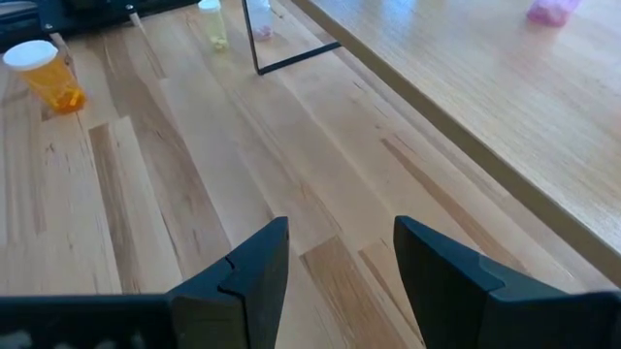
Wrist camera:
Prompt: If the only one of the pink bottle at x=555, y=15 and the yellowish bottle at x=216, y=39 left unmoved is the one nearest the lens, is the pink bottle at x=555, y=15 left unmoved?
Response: yes

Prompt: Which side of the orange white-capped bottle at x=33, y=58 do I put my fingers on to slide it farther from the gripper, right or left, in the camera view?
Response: right

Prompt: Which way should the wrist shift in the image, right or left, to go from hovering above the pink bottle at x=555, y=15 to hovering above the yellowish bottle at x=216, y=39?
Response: left

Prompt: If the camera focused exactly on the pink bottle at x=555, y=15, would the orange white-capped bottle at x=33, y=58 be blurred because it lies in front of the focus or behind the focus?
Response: behind the focus

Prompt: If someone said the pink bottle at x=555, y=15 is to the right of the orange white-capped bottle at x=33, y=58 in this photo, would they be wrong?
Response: no

